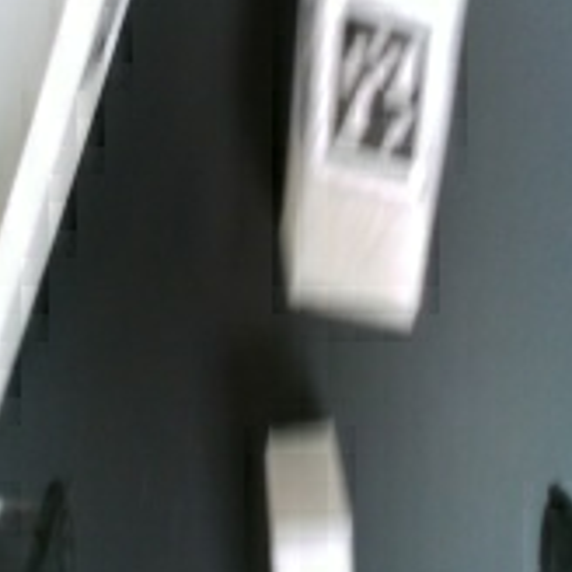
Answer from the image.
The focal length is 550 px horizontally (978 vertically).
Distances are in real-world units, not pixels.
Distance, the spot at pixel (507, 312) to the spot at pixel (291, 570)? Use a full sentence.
In the real scene, the spot at pixel (507, 312) and the spot at pixel (291, 570) are separated by 77 millimeters, point to point.
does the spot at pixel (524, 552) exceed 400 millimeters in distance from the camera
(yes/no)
No.
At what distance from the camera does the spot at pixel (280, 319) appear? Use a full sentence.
The distance from the camera to the spot at pixel (280, 319) is 162 millimeters.
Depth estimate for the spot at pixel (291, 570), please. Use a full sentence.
Along the camera's viewing axis, the spot at pixel (291, 570) is 157 millimeters out.
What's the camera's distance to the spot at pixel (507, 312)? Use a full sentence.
From where the picture was taken, the spot at pixel (507, 312) is about 166 millimeters away.
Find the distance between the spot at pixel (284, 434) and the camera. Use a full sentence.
The distance from the camera to the spot at pixel (284, 434) comes out to 170 millimeters.
